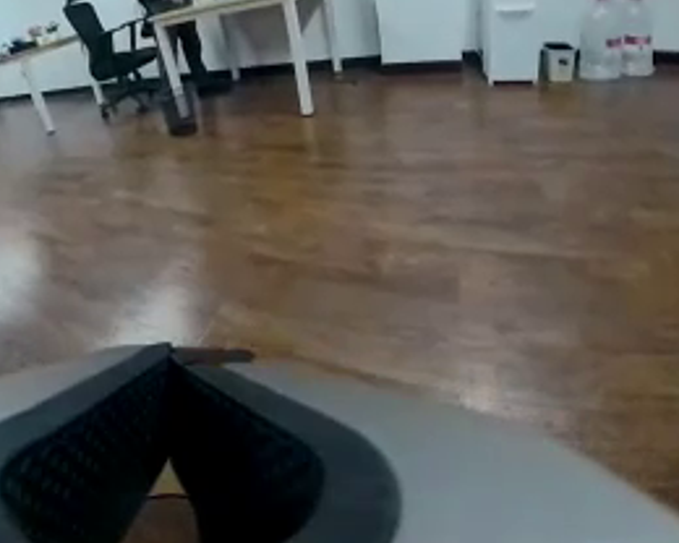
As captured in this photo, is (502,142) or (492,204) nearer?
(492,204)

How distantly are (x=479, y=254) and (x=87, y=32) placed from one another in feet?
9.749

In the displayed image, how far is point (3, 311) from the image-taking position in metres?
1.039

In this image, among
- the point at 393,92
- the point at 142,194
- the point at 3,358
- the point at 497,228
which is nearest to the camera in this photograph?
the point at 3,358

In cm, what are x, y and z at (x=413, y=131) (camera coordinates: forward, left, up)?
(186.2, -37.0, 62.2)

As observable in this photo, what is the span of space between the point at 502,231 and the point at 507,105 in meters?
1.044

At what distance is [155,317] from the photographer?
1.070 metres

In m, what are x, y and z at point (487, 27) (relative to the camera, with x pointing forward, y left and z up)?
(2.131, -0.955, 1.308)

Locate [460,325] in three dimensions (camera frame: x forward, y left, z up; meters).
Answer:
(1.043, -0.292, -0.131)

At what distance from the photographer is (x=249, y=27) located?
105.34 inches

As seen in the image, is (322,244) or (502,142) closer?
(322,244)

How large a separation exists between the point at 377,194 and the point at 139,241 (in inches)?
34.97

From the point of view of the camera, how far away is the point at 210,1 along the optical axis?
1.831 m

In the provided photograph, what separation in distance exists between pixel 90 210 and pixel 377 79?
6.464ft

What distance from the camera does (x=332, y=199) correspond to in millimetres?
1473

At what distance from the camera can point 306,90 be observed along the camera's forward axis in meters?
2.052

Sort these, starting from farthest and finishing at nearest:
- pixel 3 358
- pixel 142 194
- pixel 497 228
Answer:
pixel 142 194 > pixel 497 228 > pixel 3 358

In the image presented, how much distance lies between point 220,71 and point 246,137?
4.776 feet

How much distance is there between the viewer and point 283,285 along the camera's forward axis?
45.82 inches

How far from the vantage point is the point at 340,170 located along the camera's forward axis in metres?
1.628

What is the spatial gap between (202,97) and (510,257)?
240.1 centimetres

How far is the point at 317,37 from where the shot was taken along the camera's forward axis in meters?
2.655

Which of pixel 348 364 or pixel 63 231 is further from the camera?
pixel 63 231
